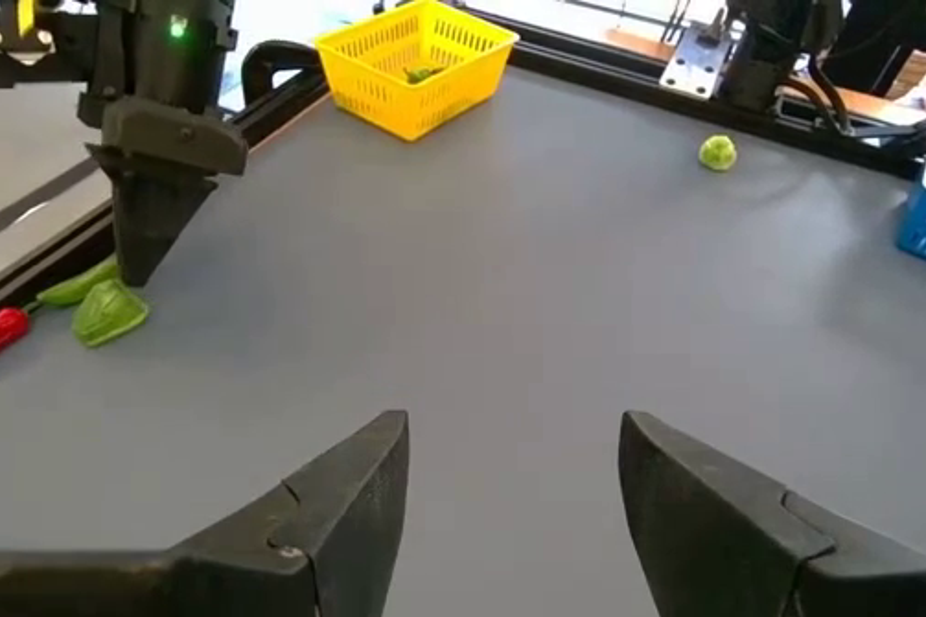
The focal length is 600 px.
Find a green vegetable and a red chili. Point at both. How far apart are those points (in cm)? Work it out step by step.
Green vegetable: at (113, 312), depth ≈ 33.1 cm
Red chili: at (6, 325), depth ≈ 31.9 cm
Gap across the image ≈ 5.2 cm
Depth gap = 33.1 - 31.9 = 1.2 cm
Straight-line distance = √(gap across the image² + depth gap²) = √(5.2² + 1.2²) = 5.3 cm
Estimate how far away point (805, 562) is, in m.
0.058
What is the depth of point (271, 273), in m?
0.381
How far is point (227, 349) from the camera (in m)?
0.338
